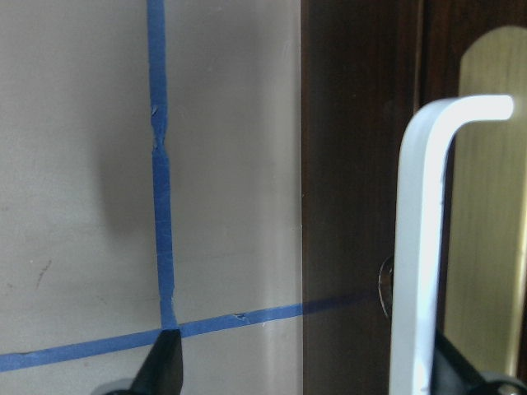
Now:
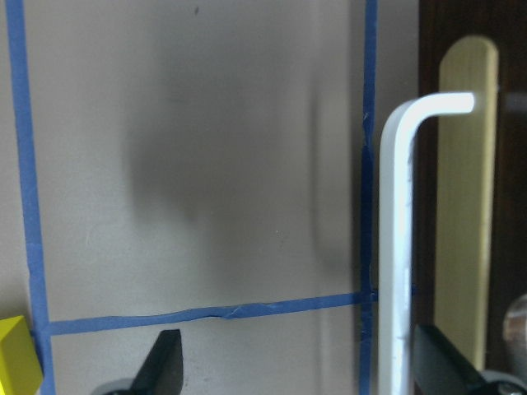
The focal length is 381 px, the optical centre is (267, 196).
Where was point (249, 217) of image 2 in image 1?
out of view
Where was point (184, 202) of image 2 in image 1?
out of view
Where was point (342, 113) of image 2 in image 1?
[120, 105]
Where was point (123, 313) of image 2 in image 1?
out of view
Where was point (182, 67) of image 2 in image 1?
out of view
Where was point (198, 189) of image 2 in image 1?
out of view
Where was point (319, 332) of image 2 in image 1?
[107, 380]
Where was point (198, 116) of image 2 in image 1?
out of view
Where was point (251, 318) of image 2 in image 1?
[3, 373]
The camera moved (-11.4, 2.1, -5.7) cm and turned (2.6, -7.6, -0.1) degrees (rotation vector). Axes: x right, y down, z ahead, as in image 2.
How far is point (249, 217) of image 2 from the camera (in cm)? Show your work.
Match in image 1: out of view, so can't triangulate
Estimated depth ≈ 28.6 cm
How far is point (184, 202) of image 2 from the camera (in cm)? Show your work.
Match in image 1: out of view, so can't triangulate
Estimated depth ≈ 27.3 cm
